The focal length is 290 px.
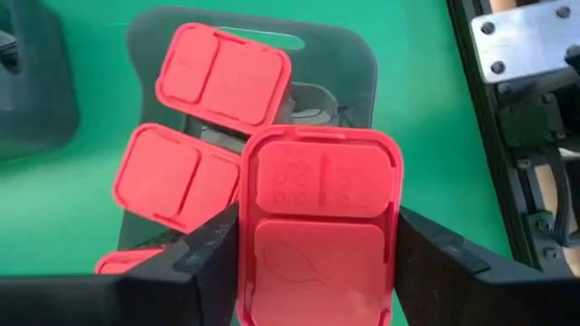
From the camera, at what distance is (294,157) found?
8.5 cm

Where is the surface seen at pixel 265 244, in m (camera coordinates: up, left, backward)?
(-0.023, 0.007, -0.084)

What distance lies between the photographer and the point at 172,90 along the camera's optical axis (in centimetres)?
15.4

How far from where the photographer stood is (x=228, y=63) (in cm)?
15.6

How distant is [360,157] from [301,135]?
0.018 metres

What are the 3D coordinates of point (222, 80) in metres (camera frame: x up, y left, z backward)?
(0.044, 0.036, -0.155)

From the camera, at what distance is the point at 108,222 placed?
0.239 m

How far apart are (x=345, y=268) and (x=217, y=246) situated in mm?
39

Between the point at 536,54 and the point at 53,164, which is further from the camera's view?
the point at 53,164

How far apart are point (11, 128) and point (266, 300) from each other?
0.673 ft

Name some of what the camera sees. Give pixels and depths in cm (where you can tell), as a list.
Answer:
- red-box tray [349,67]
- red box [316,225]: 8.4 cm

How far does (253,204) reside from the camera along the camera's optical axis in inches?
3.41

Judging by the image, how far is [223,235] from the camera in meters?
0.073

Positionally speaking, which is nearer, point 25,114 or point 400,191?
point 400,191

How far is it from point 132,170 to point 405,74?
0.701ft

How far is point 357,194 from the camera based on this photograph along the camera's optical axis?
0.085m

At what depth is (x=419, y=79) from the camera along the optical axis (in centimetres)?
24.1

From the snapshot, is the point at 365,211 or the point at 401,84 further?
the point at 401,84
